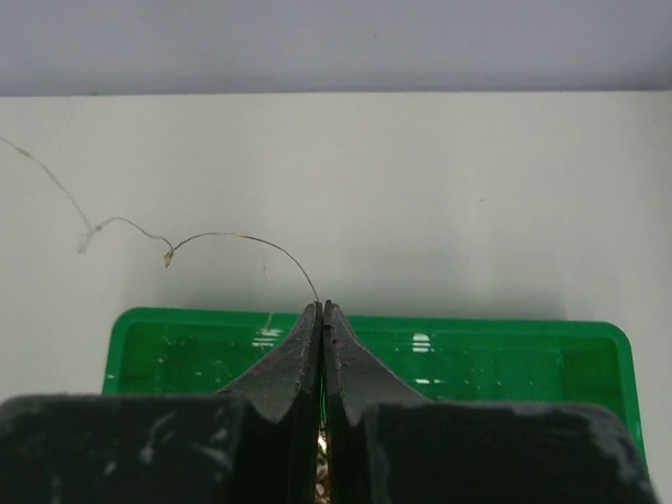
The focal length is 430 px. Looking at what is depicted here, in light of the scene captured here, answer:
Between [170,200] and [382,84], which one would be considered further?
[382,84]

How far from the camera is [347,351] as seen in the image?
0.099 m

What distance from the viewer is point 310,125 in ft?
1.369

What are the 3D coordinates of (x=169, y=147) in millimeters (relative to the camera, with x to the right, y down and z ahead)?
(-158, -99, 407)

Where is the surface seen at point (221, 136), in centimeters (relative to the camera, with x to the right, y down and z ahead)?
(-10.9, -11.0, 41.1)

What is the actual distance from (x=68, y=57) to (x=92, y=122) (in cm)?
5.8

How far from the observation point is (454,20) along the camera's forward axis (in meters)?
0.360

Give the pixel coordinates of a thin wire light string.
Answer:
(202, 235)

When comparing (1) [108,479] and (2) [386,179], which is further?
(2) [386,179]

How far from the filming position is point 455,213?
0.398 metres

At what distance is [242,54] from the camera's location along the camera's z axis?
392mm

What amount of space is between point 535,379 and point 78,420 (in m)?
0.386

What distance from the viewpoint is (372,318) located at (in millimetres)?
308

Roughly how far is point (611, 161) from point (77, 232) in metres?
0.505

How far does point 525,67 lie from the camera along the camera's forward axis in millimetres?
418

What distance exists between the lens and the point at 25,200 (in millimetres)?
389

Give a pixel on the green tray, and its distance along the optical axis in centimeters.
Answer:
[478,350], 36.1 centimeters

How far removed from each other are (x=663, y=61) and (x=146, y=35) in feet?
1.570

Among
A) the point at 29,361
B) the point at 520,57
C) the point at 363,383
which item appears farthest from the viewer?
the point at 520,57
